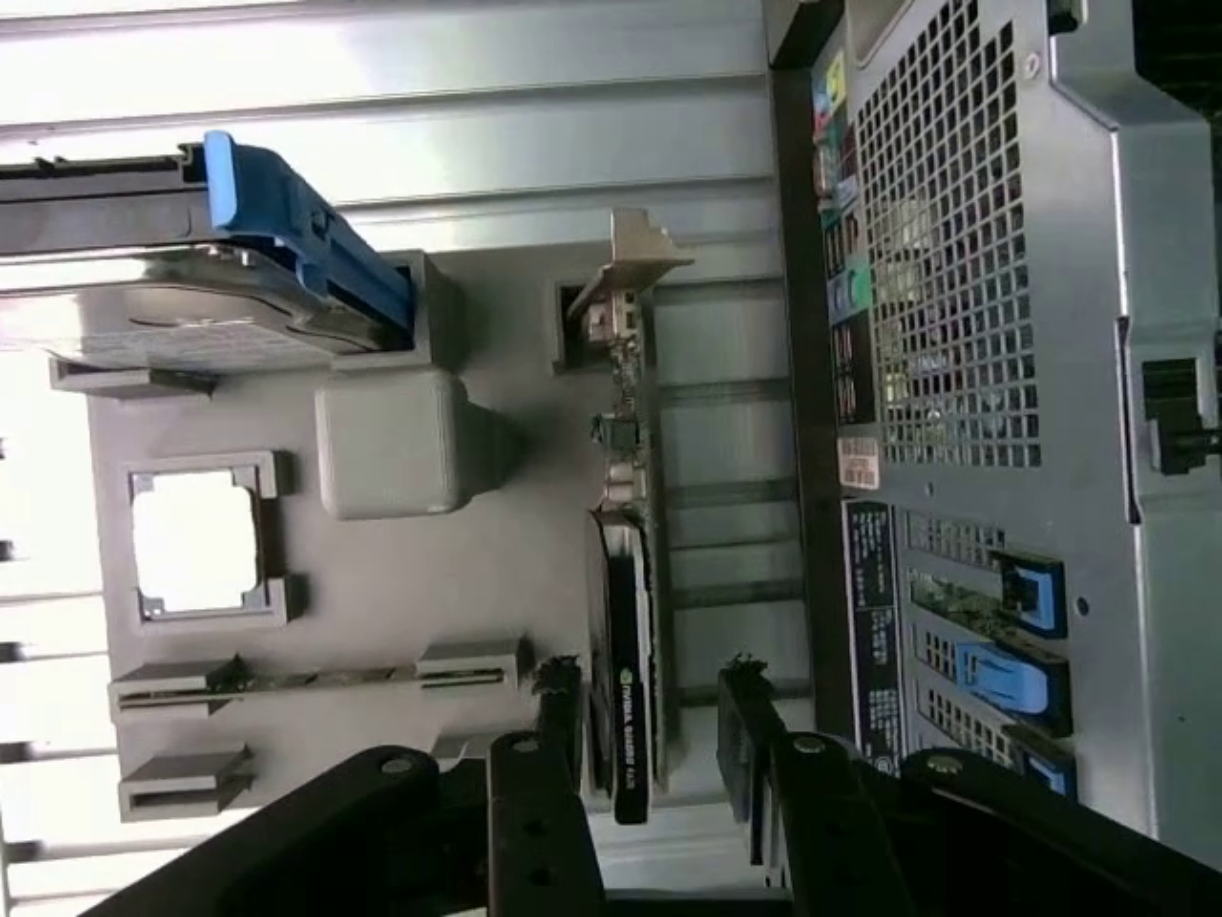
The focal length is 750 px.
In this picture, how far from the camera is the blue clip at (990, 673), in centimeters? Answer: It's 16.8 cm away.
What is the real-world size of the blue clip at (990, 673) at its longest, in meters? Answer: I'd guess 0.023 m.
